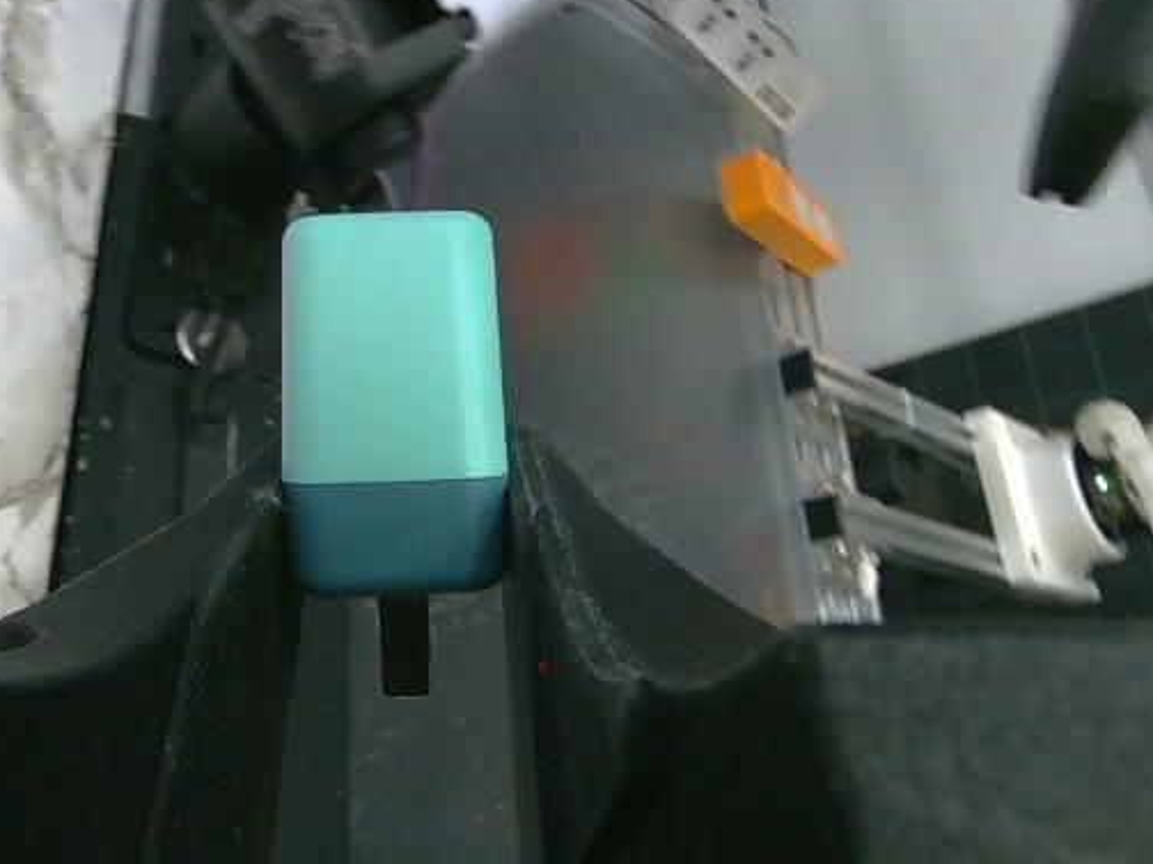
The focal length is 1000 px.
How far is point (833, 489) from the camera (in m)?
0.71
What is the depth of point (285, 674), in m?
0.12
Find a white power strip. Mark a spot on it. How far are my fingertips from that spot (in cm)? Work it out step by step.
Where the fingertips would meet: at (407, 450), depth ≈ 14.9 cm
White power strip: at (714, 14), depth ≈ 78.2 cm
Forward = object depth - fingertip depth = 78.2 - 14.9 = 63.3 cm
Right of the fingertips ≈ 21.0 cm
Down from the fingertips ≈ -26.4 cm
Distance = √(forward² + right² + down²) = √(63.3² + 21.0² + (-26.4)²) = 71.7 cm
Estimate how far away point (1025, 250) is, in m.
1.99
